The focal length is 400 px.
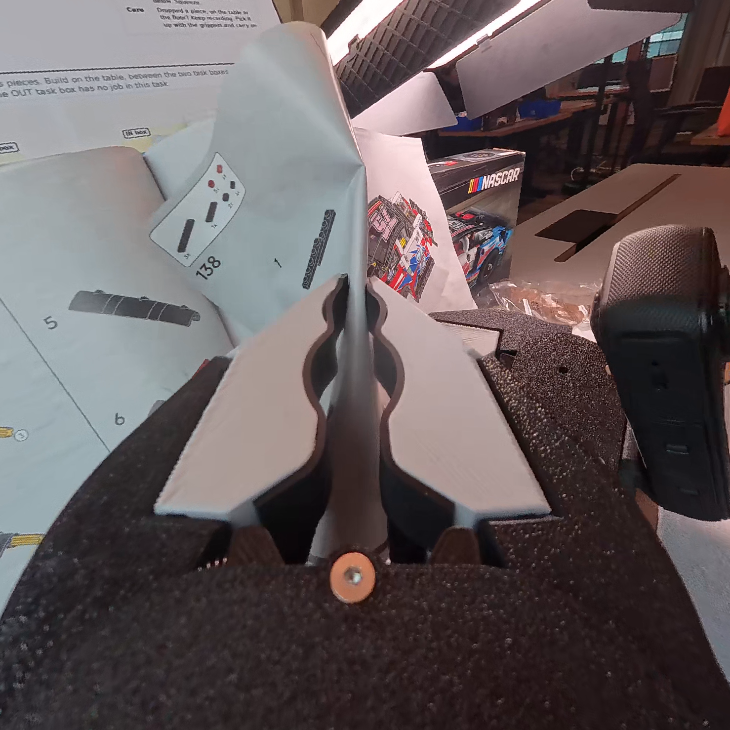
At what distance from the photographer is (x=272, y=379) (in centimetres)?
9.0

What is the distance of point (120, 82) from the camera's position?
0.194 meters

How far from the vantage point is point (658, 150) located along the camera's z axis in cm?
225.5

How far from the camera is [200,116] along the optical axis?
213mm

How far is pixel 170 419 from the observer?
0.264ft

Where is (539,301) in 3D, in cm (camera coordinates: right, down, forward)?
(25.5, -9.7, 57.4)

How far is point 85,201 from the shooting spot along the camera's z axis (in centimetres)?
17.0

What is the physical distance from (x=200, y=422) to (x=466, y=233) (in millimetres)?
514

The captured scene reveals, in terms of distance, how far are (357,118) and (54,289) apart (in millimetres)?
363

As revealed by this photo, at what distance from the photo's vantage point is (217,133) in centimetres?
14.3

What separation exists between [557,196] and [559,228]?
131.50 inches

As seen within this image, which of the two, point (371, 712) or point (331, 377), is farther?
point (331, 377)

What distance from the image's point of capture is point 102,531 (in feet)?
0.208

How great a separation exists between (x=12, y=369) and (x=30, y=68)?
14.5 cm

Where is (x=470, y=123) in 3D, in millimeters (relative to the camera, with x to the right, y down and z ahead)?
(782, -1799, 2759)

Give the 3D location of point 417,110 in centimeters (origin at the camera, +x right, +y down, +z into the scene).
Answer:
(6.5, -31.4, 45.5)

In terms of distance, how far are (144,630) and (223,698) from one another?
0.041 feet

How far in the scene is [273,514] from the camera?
6.9 centimetres

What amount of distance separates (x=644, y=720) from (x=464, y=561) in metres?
0.022
